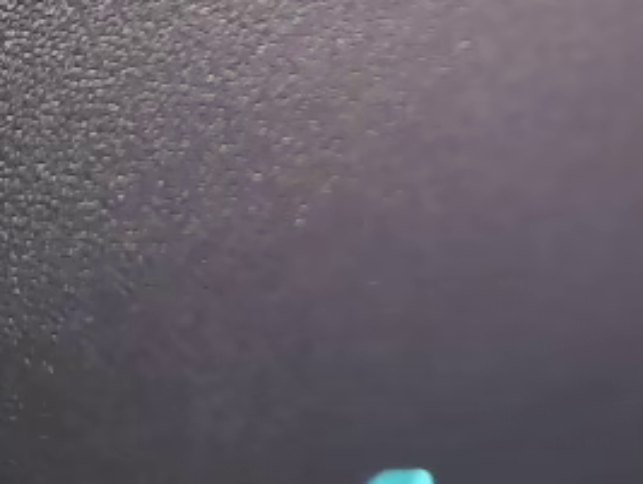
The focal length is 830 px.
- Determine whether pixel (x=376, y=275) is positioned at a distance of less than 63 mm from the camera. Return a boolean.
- False
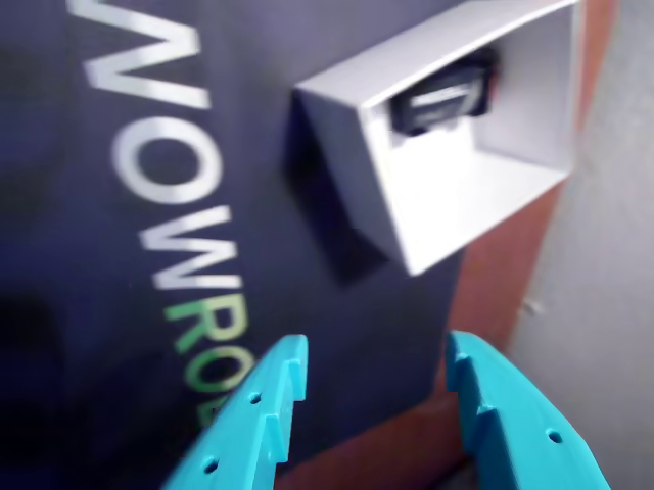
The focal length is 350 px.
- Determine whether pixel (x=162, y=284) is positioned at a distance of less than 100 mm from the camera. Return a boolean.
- False
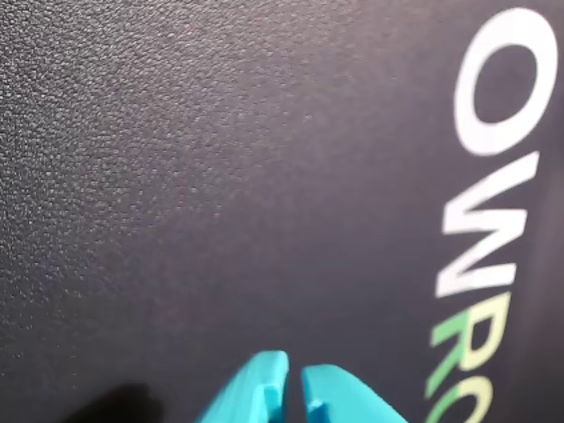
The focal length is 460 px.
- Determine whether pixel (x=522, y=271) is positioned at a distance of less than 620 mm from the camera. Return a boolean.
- True
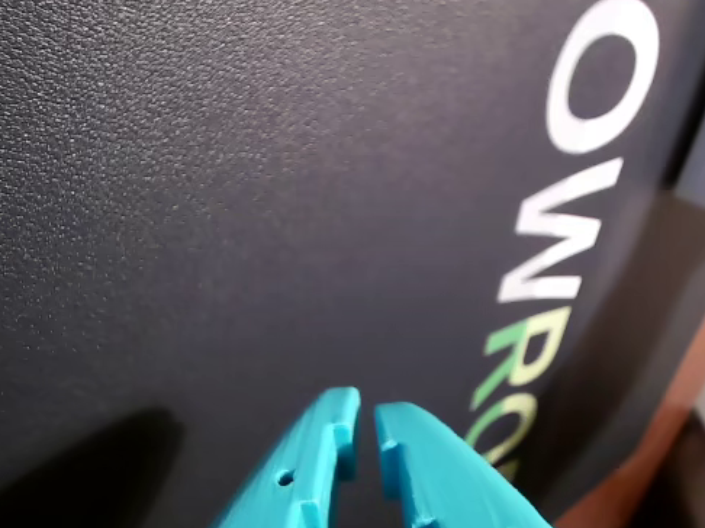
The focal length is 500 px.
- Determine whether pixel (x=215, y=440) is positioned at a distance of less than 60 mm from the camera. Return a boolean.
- False
